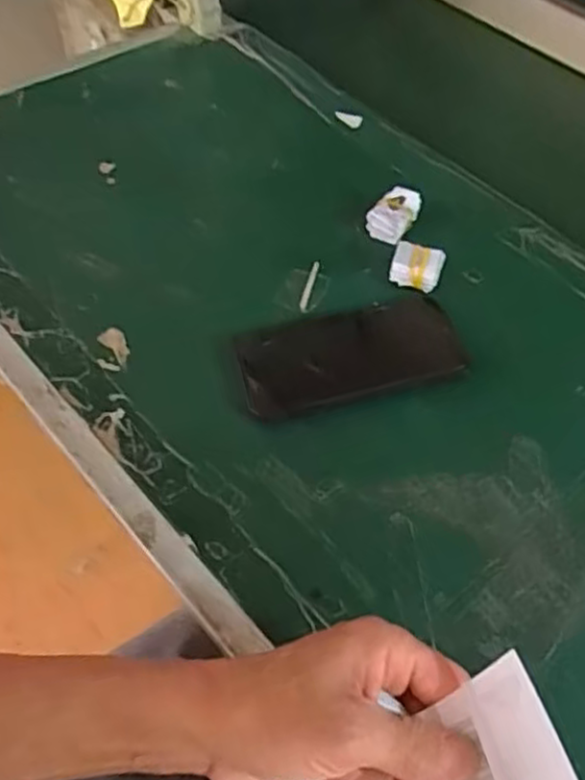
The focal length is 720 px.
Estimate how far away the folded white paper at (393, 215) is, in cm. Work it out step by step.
Edge pixels: (414, 190), (373, 239)
Physical size ~ 5.3 cm
Size in pixels = sqrt((414 - 373)**2 + (239 - 190)**2) = 64 px
Distance = focal length * physical size / size in pixels = 720 * 5.3 / 64 = 59.6 cm
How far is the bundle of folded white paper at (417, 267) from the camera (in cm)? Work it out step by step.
Edge pixels: (391, 261), (441, 273)
Physical size ~ 4.0 cm
Size in pixels = sqrt((441 - 391)**2 + (273 - 261)**2) = 51 px
Distance = focal length * physical size / size in pixels = 720 * 4.0 / 51 = 56.5 cm
